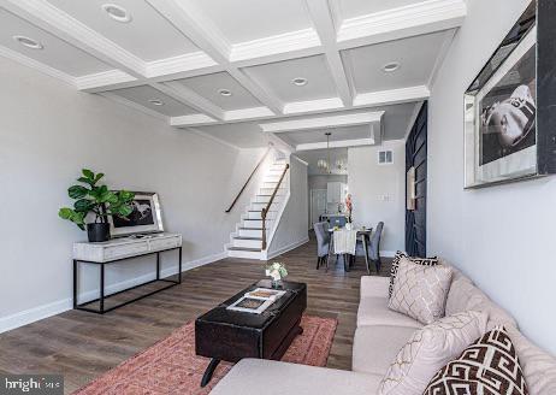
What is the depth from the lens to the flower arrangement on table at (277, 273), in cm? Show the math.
Opposite edges: (276, 261), (276, 288)
Physical size parallel to the image plane ≈ 24.2 cm
Size in the image = 288 − 261 = 27 px
Focal length ≈ 300 px
Depth = focal length × physical size / size in the image = 300 × 24.2 / 27 = 268.9 cm
